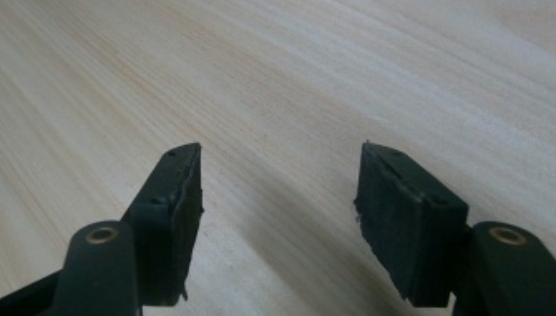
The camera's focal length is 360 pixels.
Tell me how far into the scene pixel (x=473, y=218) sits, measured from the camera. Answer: 109 mm
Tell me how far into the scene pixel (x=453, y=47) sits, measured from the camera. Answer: 125 mm
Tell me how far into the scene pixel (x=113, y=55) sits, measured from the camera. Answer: 166 mm
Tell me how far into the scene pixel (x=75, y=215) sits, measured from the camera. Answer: 145 mm
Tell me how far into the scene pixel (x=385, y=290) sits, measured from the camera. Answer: 110 mm
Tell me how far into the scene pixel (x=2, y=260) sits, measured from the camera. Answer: 148 mm
